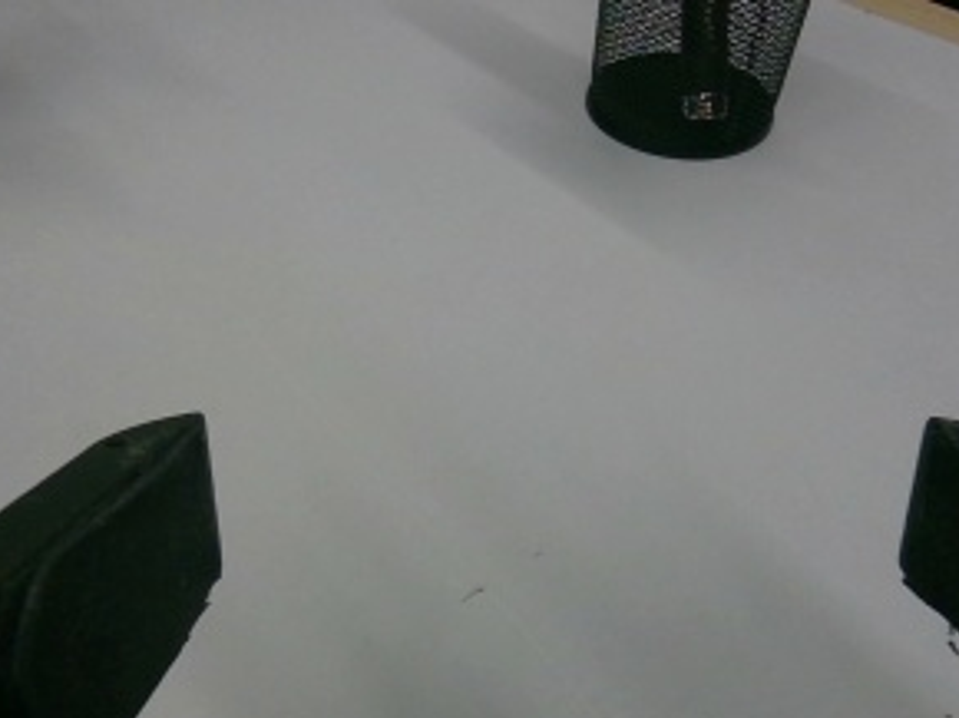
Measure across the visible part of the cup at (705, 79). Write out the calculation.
Actual span ≈ 7.7 cm
Edge pixels: (590, 79), (782, 79)
Span in the image = 782 − 590 = 192 px
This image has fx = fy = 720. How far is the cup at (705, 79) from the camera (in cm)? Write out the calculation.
Distance from the camera = focal length × actual span ÷ span in the image = 720 × 7.7 ÷ 192 = 28.9 cm
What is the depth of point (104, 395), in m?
0.22
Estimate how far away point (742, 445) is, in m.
0.21
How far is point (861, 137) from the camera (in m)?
0.31
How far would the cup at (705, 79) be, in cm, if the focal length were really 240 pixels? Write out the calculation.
Distance from the camera = focal length × actual span ÷ span in the image = 240 × 7.7 ÷ 192 = 9.6 cm
